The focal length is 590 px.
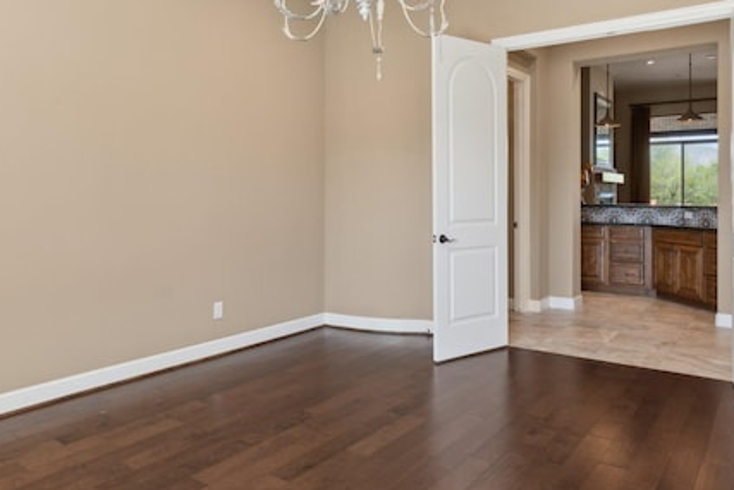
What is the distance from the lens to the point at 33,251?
3.37 meters

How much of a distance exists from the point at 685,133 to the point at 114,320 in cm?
1032

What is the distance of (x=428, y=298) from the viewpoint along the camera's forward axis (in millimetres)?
5309

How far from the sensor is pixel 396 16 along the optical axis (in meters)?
5.21

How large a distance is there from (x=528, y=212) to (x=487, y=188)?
1727mm

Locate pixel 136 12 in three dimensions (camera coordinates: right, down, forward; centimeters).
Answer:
(-154, -155, 379)

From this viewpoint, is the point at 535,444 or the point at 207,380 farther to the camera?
the point at 207,380

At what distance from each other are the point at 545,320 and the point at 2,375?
4635 mm

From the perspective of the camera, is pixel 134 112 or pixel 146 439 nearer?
pixel 146 439

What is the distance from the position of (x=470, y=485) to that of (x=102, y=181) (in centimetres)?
278

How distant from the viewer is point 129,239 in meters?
3.88

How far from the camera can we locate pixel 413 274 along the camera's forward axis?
209 inches

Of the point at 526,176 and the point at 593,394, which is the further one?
the point at 526,176

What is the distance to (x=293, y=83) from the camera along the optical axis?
511 cm

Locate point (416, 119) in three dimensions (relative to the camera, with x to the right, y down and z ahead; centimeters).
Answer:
(44, -112, 518)

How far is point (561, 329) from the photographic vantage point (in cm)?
557

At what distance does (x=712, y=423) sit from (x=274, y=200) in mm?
3399

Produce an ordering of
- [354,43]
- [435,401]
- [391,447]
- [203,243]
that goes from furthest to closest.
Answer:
[354,43]
[203,243]
[435,401]
[391,447]

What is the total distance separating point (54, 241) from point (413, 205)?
291 cm

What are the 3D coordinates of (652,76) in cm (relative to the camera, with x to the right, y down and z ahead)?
(455, -270, 942)

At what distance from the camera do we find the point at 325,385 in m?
3.90

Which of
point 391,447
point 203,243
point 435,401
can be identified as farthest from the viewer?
point 203,243

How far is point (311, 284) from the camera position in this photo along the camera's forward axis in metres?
5.46
